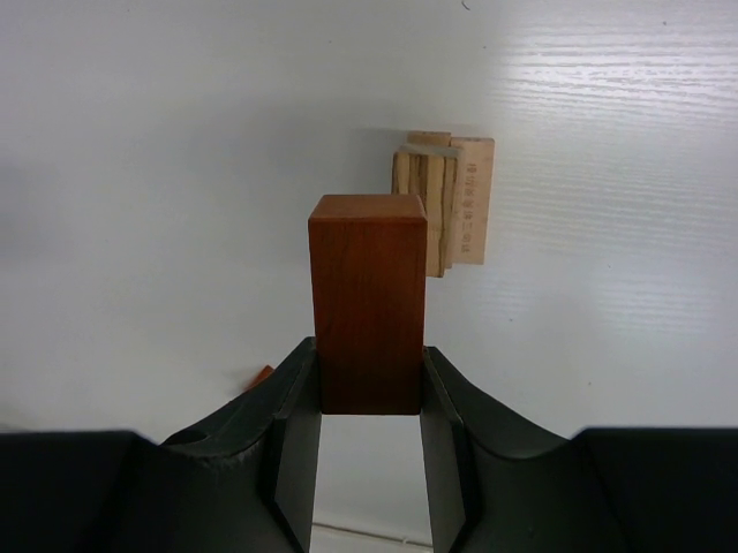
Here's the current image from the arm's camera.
How far from the camera would you say pixel <477, 16> is? Use cm. Answer: Approx. 24.0 centimetres
I want to know how far pixel <431, 433> is from pixel <190, 35>. Use cm. Answer: Approx. 27.6 centimetres
pixel <91, 157> vs pixel <190, 35>, which is further away Answer: Pixel <91, 157>
